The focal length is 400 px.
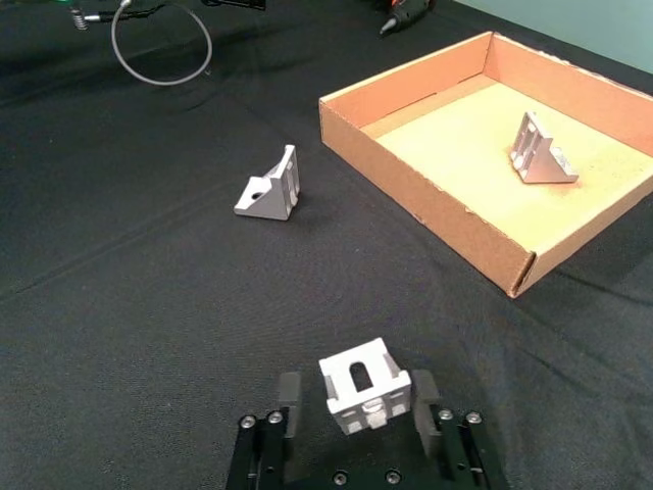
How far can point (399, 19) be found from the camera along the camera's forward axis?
47.3 cm

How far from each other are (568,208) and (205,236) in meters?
0.256

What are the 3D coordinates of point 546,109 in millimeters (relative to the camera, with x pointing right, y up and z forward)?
(202, 125, 365)

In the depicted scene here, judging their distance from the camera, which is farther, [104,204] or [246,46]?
[246,46]

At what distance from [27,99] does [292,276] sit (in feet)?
1.213

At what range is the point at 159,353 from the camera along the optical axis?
8.77 inches

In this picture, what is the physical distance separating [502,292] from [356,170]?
142mm

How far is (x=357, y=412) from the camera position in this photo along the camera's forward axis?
0.152 meters

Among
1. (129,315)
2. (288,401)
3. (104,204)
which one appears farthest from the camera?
(104,204)

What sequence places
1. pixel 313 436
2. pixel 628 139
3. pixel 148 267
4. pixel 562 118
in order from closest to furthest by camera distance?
pixel 313 436
pixel 148 267
pixel 628 139
pixel 562 118

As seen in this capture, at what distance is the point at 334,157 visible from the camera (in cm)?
33.0

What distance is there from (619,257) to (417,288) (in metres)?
0.134

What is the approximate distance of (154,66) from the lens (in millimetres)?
447

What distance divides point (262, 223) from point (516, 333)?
176mm

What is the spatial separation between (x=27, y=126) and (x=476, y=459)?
0.456 m

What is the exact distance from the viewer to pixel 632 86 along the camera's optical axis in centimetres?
38.8

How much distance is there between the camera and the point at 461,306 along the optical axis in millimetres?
236

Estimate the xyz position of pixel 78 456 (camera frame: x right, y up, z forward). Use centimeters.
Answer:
(-11.8, -10.1, 19.0)

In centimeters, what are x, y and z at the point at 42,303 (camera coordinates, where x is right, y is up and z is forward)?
(-17.6, -3.6, 24.7)

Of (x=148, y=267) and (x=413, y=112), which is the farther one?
(x=413, y=112)

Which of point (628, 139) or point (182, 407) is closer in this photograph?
point (182, 407)

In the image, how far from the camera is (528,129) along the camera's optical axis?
0.284 meters

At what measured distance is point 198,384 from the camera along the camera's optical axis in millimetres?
211
